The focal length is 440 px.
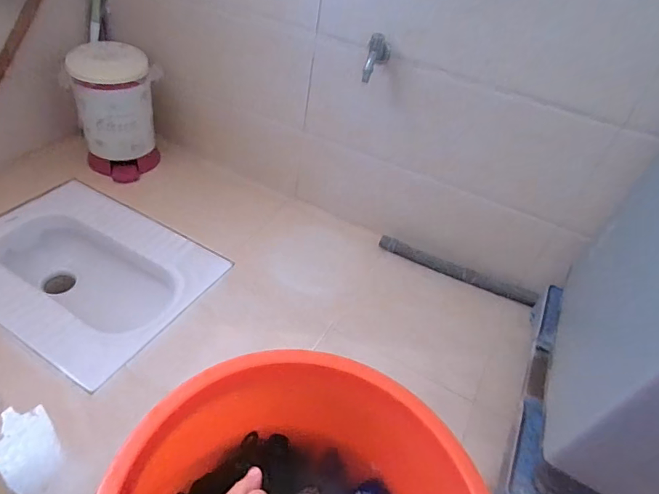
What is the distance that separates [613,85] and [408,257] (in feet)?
1.91

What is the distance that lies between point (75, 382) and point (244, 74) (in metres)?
0.89

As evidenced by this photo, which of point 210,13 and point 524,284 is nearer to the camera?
point 524,284

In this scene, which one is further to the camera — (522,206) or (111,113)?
(111,113)

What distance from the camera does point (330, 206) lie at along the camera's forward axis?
1.26 metres

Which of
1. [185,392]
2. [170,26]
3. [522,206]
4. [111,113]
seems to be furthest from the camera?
[170,26]

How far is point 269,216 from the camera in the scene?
4.339 feet

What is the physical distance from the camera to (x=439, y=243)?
3.830 ft

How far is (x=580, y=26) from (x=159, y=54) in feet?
3.65

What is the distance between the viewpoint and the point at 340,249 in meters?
1.24

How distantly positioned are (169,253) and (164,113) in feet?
1.77

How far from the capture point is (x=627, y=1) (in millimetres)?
780

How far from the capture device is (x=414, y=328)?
1096 millimetres

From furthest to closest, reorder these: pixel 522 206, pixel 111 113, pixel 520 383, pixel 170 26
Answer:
pixel 170 26
pixel 111 113
pixel 522 206
pixel 520 383

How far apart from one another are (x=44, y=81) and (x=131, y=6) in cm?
34.1

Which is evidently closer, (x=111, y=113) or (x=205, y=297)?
(x=205, y=297)

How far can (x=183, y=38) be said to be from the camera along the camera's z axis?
127.7cm

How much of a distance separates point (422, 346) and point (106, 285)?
2.718 ft

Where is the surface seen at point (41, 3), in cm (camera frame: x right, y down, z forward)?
(-77.8, -65.6, 113.5)

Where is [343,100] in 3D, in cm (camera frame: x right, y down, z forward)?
(3.2, -36.2, 109.3)

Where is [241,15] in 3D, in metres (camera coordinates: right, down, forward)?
(-0.237, -0.620, 1.166)

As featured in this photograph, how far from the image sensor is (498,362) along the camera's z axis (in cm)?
98.7

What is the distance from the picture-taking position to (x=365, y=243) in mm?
1218
